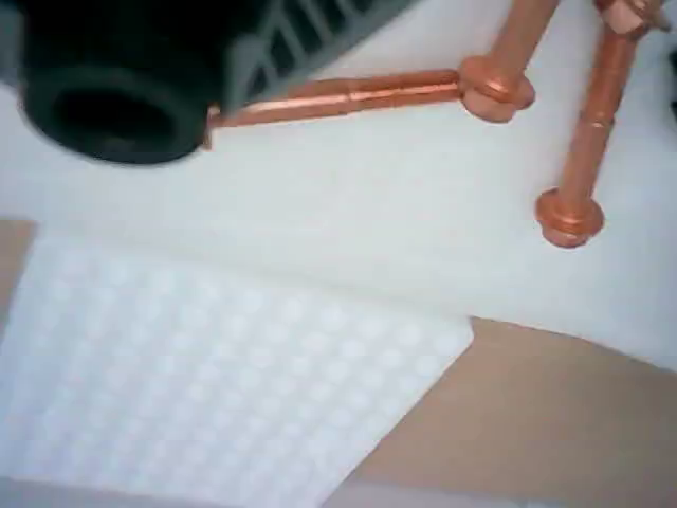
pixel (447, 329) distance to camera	7.1 inches
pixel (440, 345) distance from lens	7.2 inches
